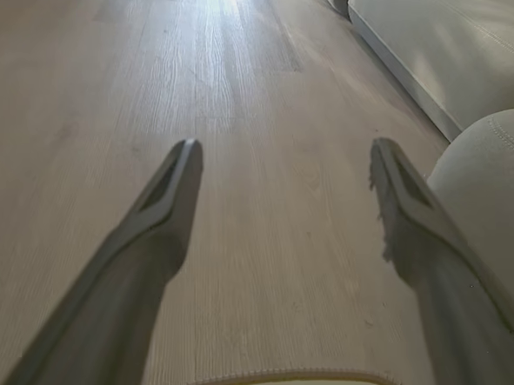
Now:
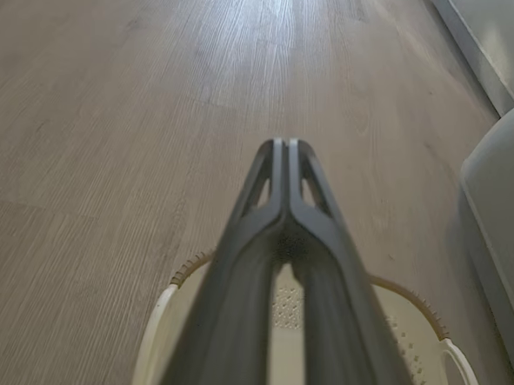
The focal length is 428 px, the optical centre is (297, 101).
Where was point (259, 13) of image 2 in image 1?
[193, 88]
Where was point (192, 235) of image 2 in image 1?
[156, 362]
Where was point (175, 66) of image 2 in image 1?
[112, 170]
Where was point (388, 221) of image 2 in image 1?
[359, 284]
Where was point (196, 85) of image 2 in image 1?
[137, 186]
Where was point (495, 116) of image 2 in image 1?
[441, 140]
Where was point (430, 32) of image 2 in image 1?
[365, 67]
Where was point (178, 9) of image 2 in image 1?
[108, 106]
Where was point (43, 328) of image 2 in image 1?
out of view
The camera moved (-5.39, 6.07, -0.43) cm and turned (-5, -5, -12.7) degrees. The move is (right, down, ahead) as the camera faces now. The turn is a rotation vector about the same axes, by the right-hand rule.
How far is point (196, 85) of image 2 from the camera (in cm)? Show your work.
Match in image 1: (137, 186)
Lens distortion: small
Corrected for the turn = (137, 186) rotated by (5, 5, 12.7) degrees = (169, 115)
Parallax in y = 115 − 85 = 30 px
Pixels from centre = 115 − 101 = 14 px
Depth = (focal length × move down − pixels from centre × move ahead) ÷ parallax = (428 × 6.07 − 14 × (-0.43)) ÷ 30 = (2597.96 − (-6.02)) ÷ 30 = 2603.98 ÷ 30 = 86.8 cm
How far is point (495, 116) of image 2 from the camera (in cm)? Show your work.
Match in image 1: (441, 140)
Lens distortion: small
Corrected for the turn = (441, 140) rotated by (5, 5, 12.7) degrees = (474, 139)
Parallax in y = 139 − 116 = 23 px
Pixels from centre = 139 − 101 = 38 px
Depth = (focal length × move down − pixels from centre × move ahead) ÷ parallax = (428 × 6.07 − 38 × (-0.43)) ÷ 23 = (2597.96 − (-16.34)) ÷ 23 = 2614.3 ÷ 23 = 113.7 cm
